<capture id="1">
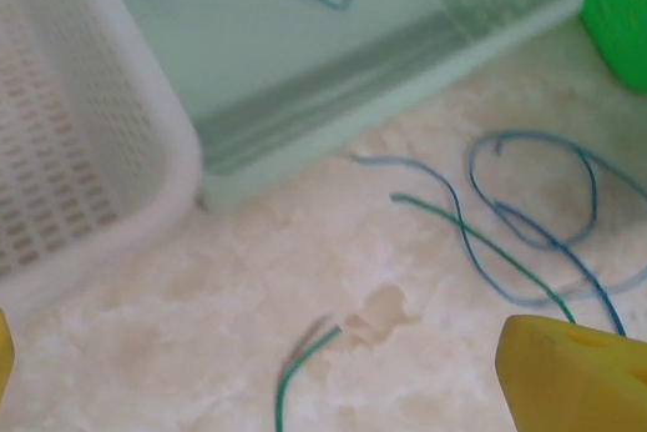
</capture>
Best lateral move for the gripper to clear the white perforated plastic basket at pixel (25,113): right.
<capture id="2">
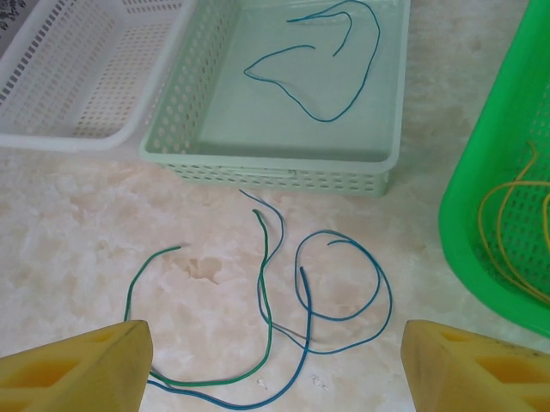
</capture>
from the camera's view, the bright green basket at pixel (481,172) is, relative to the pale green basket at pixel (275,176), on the right.
